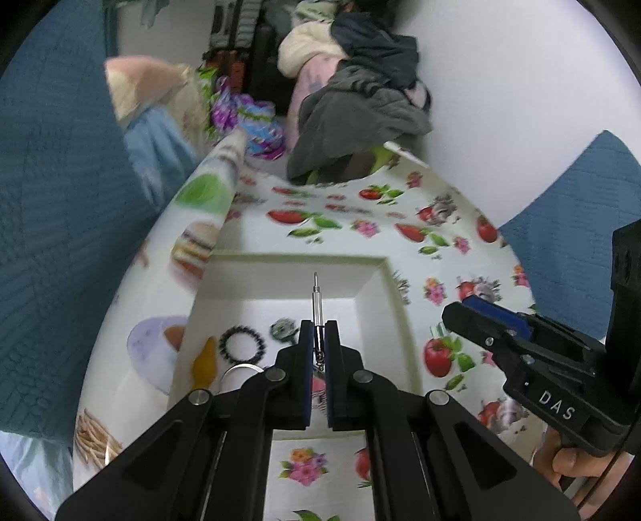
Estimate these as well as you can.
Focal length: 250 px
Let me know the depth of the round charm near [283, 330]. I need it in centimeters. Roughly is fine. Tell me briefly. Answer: Approximately 30 cm.
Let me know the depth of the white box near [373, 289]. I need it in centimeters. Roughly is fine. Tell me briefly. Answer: Approximately 29 cm.
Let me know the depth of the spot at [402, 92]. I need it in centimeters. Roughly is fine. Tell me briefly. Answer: Approximately 65 cm.
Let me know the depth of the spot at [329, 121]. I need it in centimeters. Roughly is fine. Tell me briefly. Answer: Approximately 67 cm.
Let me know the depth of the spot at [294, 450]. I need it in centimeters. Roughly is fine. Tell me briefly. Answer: Approximately 23 cm.
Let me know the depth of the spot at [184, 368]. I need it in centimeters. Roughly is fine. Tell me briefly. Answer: Approximately 23 cm.
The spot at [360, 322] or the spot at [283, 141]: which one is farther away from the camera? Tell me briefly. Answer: Probably the spot at [283, 141].
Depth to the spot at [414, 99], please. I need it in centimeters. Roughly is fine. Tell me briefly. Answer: Looks like 70 cm.
